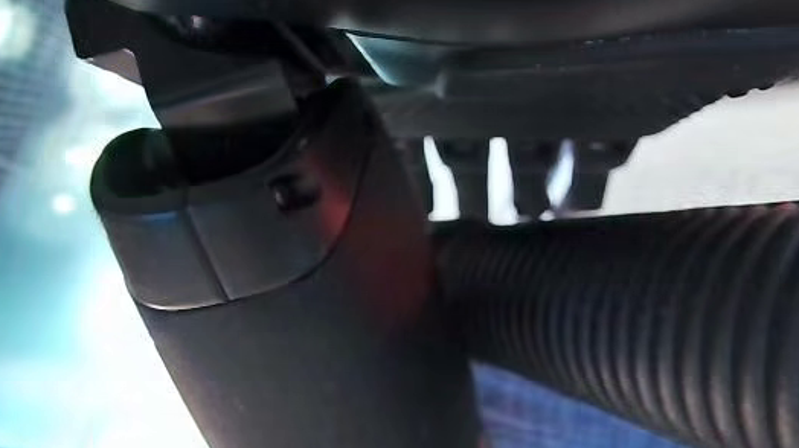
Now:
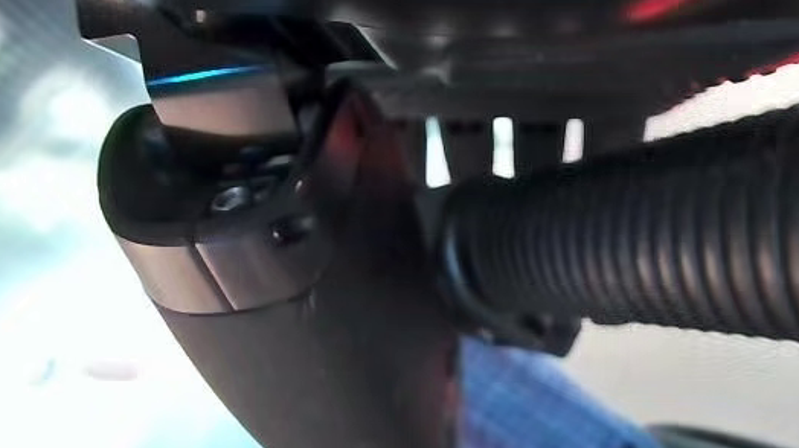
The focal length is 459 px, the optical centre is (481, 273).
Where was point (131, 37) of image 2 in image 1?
on the gripper
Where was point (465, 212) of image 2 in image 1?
moved
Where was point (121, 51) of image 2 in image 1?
on the gripper
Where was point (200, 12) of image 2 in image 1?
on the gripper
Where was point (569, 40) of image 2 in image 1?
on the gripper
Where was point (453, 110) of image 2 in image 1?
on the gripper
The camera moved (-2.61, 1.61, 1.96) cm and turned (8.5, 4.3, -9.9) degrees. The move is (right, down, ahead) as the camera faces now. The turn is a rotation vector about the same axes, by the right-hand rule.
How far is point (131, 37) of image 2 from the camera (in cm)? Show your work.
Match in image 1: it moves with the camera, so can't triangulate
Estimated depth: about 5.6 cm
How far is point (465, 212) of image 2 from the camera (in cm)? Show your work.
Match in image 1: it moved, so can't triangulate
Estimated depth: about 7.8 cm
